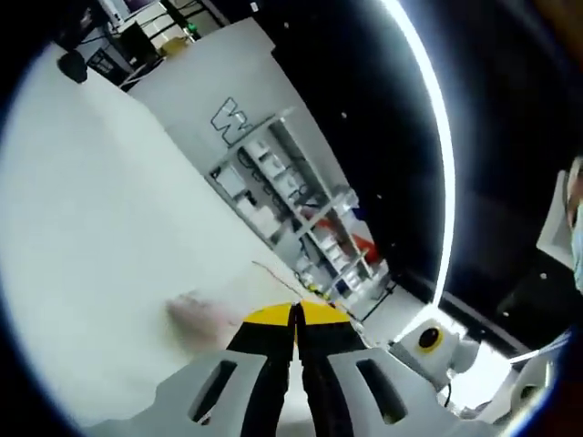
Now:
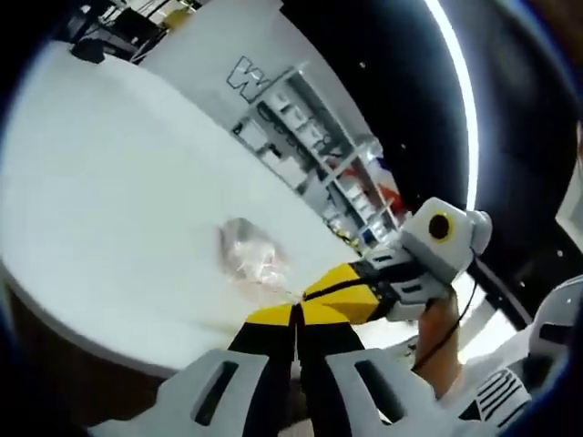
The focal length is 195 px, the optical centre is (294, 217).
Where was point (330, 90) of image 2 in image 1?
[309, 140]
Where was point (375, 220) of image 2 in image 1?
[349, 271]
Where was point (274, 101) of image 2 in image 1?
[254, 148]
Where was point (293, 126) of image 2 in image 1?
[271, 174]
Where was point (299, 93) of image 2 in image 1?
[279, 141]
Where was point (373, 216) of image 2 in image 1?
[346, 266]
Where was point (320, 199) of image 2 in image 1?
[292, 251]
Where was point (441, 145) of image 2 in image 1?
[417, 193]
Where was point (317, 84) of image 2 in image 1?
[298, 133]
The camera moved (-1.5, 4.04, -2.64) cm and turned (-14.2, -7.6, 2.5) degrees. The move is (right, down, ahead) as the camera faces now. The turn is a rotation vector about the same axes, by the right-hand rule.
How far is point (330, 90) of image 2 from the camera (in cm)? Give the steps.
Match in image 1: (309, 140)
Lens distortion: too large to triangulate
Depth ~ 264.3 cm
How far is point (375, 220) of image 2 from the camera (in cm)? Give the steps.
Match in image 1: (349, 271)
Lens distortion: small
Corrected for the turn = (349, 271) rotated by (14.2, 7.6, -2.5) degrees = (377, 220)
Disparity in x = 377 - 375 = 2 px, too small to triangulate
Depth ~ 360.1 cm
